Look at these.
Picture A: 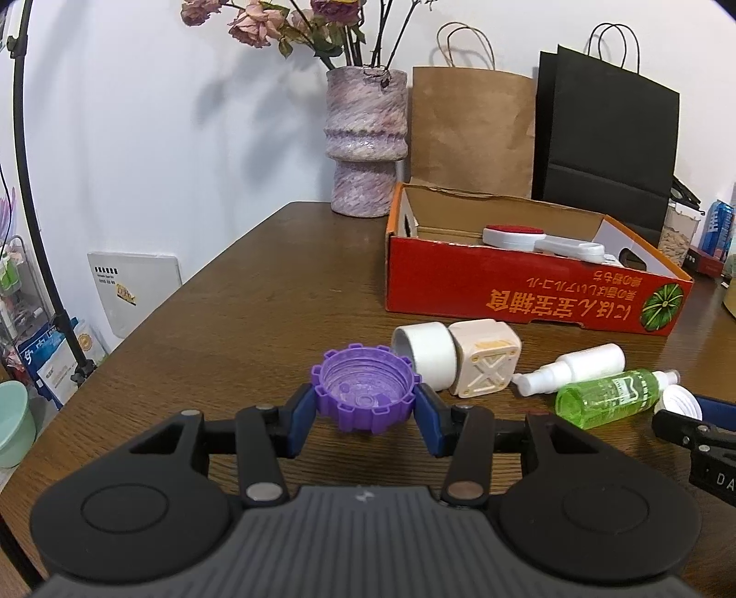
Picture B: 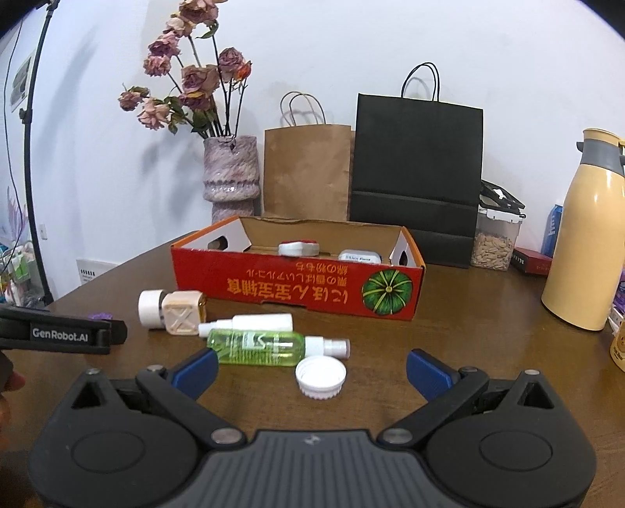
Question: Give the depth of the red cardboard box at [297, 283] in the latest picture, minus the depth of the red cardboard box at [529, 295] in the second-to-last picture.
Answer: 0.077m

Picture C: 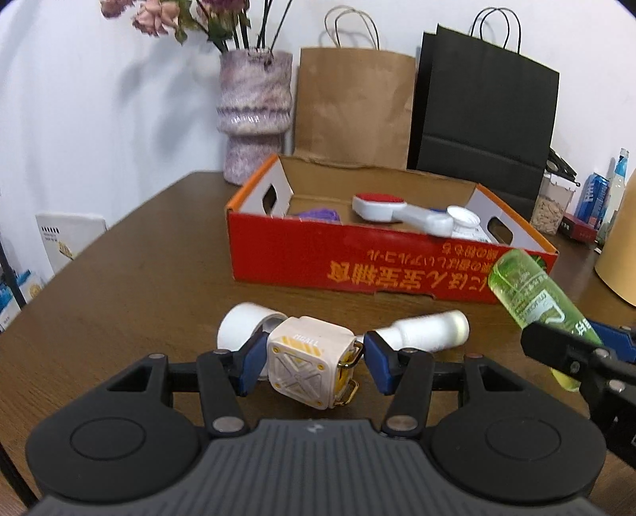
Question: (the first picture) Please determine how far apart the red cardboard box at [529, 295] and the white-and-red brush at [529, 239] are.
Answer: 0.099m

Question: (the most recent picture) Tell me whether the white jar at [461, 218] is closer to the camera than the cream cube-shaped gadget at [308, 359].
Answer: No

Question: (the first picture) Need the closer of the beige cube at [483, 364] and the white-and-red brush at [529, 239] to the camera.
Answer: The beige cube

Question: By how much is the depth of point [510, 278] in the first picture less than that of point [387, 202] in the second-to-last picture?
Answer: 0.271m

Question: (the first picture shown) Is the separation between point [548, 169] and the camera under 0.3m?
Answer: No

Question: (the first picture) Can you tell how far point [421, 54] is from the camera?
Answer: 0.476m

